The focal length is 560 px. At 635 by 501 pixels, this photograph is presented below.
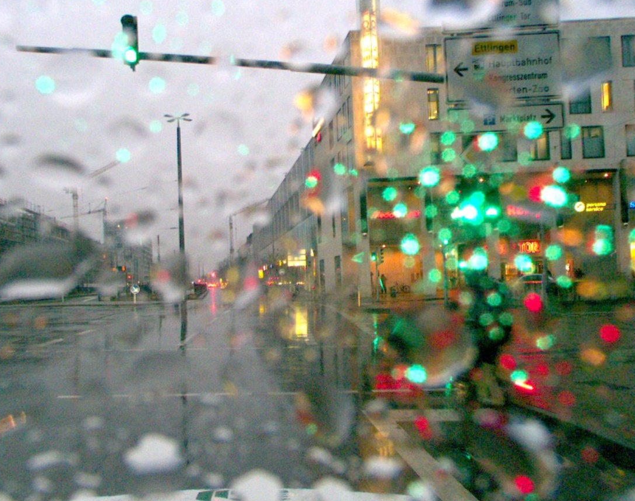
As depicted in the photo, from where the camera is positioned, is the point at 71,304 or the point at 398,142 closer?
the point at 398,142

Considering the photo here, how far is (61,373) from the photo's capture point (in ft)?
28.3

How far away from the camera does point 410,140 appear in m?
11.0

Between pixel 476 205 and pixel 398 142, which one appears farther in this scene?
pixel 476 205

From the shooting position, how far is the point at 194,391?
7.41 metres

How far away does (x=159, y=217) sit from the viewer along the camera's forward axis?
38.1 metres

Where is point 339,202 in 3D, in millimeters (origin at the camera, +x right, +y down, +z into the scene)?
(1533, -4245, 51779)

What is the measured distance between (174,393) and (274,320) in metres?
49.0

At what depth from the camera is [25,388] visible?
23.6 ft

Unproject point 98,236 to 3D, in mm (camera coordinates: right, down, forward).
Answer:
(-15074, -966, 36774)

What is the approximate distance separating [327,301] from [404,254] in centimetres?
921

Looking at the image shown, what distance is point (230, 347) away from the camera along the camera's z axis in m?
12.3

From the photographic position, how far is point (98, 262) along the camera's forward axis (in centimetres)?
3672

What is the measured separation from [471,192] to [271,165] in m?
18.6

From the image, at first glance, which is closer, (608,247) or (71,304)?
(71,304)

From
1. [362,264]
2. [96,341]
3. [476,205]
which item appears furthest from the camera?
[476,205]

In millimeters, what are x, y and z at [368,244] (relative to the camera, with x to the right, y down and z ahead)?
(3604, -453, 45672)

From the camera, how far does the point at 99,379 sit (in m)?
8.07

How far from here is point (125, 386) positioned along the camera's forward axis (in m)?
7.55

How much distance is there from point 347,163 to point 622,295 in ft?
89.3

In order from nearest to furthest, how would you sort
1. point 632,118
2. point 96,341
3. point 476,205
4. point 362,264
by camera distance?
point 632,118
point 96,341
point 362,264
point 476,205

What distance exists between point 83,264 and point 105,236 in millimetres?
2362

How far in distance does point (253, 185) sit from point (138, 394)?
49.7 metres
